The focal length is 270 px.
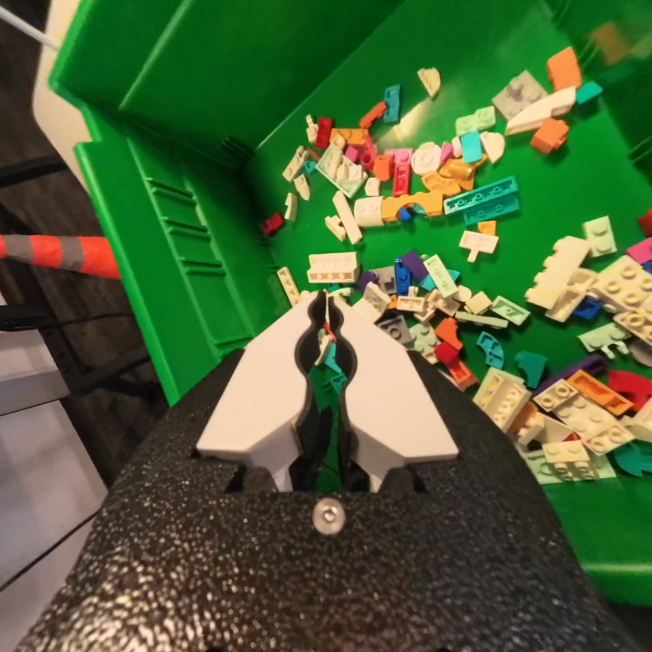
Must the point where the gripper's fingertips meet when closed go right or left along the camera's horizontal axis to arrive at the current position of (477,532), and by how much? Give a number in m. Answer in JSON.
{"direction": "right", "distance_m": 0.026}

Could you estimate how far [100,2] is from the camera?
0.107 metres

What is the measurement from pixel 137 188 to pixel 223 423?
133mm

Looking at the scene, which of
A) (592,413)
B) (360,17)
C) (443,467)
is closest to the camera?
(443,467)

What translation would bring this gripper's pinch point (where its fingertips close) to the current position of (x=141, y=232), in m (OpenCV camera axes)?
(-0.088, -0.029, -0.022)

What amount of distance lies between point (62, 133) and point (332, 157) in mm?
353

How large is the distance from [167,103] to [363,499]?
0.201 m

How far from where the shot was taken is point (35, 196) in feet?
6.232

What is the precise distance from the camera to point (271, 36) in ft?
0.442

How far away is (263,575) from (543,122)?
0.619 ft

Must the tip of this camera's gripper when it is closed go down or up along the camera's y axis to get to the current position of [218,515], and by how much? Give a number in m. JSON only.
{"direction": "down", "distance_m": 0.050}

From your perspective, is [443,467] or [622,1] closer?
[443,467]

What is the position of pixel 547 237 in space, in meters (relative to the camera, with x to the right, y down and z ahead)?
(0.106, -0.042, 0.131)

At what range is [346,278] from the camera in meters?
0.170

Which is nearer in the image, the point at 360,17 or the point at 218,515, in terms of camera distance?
the point at 218,515

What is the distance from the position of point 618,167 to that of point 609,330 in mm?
71

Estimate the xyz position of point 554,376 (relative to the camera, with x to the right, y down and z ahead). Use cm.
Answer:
(11.1, 2.4, 13.3)

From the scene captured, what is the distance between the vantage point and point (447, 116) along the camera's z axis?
144 millimetres

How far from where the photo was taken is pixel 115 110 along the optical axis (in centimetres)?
14.2

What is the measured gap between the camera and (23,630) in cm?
131.2

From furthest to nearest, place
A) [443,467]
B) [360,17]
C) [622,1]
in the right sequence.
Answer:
[360,17], [622,1], [443,467]

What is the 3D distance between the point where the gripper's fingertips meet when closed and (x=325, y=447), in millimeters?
89

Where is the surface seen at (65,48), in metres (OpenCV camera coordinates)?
(-0.111, -0.118, 0.116)

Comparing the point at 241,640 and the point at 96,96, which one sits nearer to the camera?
the point at 241,640

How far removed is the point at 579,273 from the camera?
12.3 cm

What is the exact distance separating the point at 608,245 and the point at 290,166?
0.175 meters

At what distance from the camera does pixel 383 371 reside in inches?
3.44
